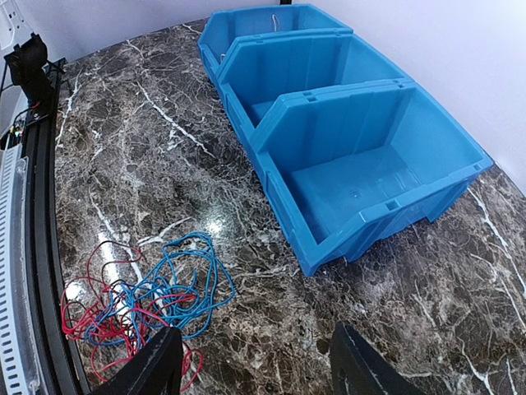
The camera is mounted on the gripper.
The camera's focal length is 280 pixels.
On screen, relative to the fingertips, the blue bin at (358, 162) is higher.
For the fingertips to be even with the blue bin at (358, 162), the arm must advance 0.299 metres.
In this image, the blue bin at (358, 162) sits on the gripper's right.
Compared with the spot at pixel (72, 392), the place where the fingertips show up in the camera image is higher.
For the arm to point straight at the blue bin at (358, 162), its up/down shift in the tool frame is 0.030 metres down.
